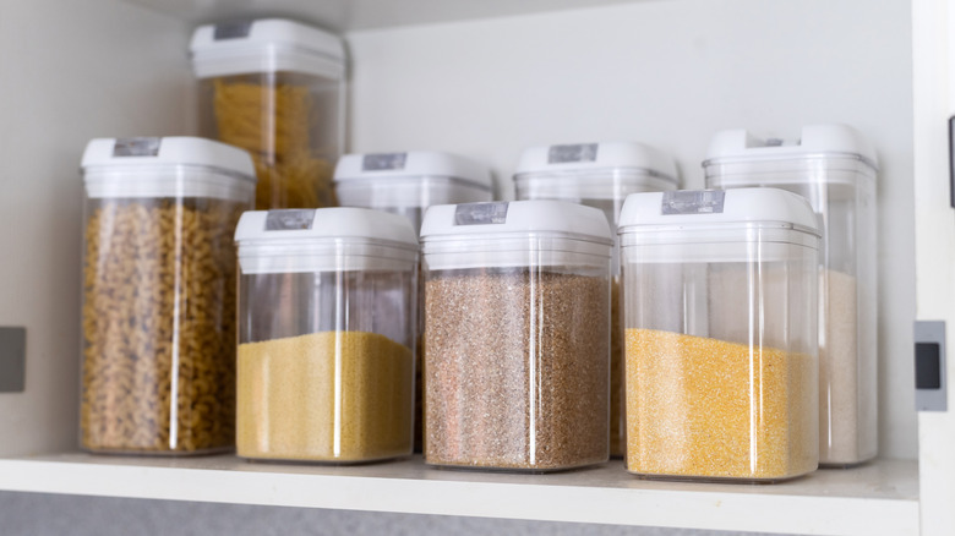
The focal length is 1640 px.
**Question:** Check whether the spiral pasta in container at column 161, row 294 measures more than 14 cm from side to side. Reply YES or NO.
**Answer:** NO

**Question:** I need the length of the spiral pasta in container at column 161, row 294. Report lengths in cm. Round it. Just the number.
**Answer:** 20

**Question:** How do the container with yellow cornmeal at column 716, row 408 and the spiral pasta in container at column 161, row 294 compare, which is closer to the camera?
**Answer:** container with yellow cornmeal

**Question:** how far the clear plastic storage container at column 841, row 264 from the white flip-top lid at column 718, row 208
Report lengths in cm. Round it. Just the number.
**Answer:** 14

